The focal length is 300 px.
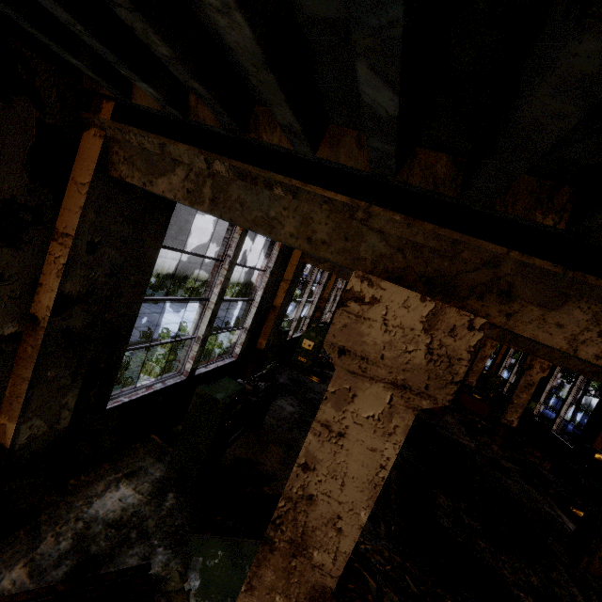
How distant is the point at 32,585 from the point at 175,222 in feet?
56.3

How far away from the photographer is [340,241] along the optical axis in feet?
6.66

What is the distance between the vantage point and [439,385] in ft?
5.85

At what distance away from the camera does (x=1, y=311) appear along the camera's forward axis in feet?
8.35

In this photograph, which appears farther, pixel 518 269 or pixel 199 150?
pixel 199 150

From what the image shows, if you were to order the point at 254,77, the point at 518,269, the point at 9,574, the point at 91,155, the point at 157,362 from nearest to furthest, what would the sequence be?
the point at 254,77
the point at 518,269
the point at 91,155
the point at 9,574
the point at 157,362

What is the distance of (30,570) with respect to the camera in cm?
302

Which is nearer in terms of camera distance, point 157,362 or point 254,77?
point 254,77

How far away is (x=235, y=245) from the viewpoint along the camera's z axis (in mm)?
5504

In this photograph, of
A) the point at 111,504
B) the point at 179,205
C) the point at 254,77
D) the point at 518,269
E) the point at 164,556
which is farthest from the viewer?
the point at 179,205

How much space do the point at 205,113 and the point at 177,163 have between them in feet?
1.48

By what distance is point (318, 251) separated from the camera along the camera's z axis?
212 cm

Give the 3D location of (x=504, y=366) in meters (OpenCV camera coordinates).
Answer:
(14.81, 4.75, 21.89)

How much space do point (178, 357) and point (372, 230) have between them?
8491 millimetres

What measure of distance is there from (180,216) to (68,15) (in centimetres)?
1788

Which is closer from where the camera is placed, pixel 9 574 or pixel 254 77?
pixel 254 77

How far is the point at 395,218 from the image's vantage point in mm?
1802

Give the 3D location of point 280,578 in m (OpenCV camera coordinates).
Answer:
(-0.14, 1.90, 2.06)

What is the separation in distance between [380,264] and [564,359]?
7.25 meters

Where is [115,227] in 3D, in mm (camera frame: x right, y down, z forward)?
(-1801, -716, 2918)

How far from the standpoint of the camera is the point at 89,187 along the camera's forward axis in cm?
256

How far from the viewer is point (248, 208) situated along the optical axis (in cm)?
222

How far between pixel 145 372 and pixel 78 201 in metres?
5.75
